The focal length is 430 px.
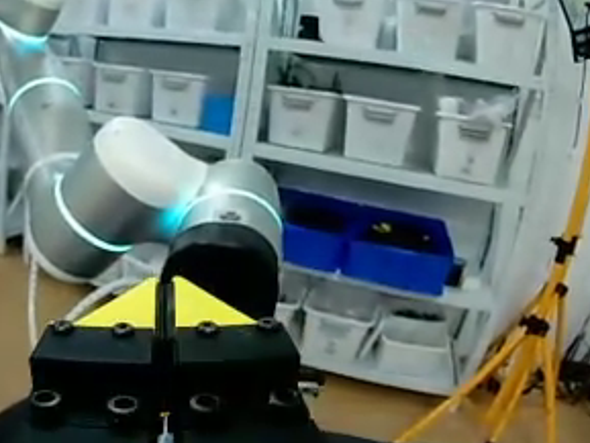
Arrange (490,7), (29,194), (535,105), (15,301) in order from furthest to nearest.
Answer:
1. (15,301)
2. (535,105)
3. (490,7)
4. (29,194)

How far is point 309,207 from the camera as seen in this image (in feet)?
6.61

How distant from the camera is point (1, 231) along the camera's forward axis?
211.5 centimetres

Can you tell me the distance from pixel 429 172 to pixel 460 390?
0.83 m

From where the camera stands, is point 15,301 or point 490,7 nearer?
point 490,7

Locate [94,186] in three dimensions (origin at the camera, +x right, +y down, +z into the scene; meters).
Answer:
(-0.170, -0.027, 0.340)

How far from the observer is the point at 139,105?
5.923ft

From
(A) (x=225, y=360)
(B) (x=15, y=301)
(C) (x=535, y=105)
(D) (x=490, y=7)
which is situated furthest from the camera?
(B) (x=15, y=301)

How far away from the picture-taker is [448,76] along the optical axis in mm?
1791

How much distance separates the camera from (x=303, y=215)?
1.88 m

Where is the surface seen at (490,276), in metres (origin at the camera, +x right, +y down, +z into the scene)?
(0.907, 0.287, 1.825)

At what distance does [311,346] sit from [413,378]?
0.48 meters

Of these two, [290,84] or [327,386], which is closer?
[327,386]

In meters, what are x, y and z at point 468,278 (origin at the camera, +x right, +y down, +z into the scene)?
(0.721, 0.259, 1.667)

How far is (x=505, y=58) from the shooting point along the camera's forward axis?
1394mm

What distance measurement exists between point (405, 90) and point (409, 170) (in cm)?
51.1

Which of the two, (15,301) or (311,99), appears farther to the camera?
(15,301)

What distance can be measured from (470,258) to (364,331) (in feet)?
2.43

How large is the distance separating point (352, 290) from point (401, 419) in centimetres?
64.4

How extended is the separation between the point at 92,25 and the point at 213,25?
620mm

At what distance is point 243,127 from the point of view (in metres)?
1.66

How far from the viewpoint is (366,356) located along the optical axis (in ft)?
5.96

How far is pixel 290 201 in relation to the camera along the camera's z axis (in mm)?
2054
